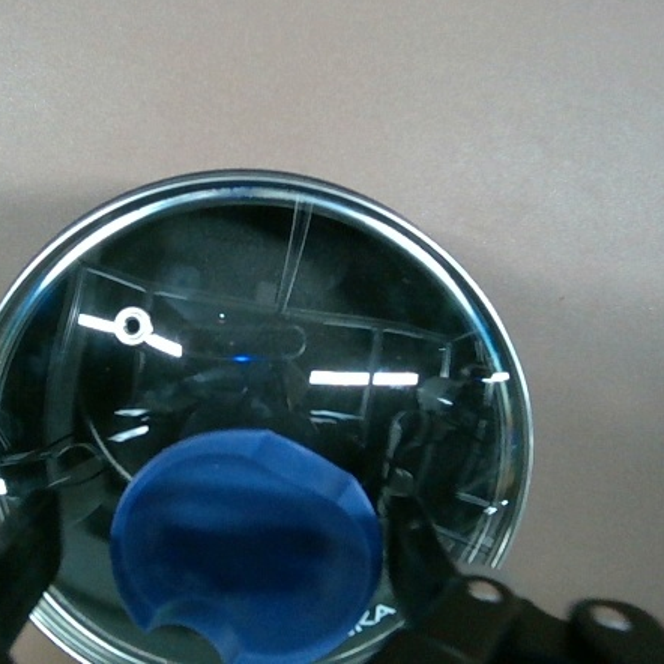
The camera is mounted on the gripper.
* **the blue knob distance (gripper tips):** 4 cm.
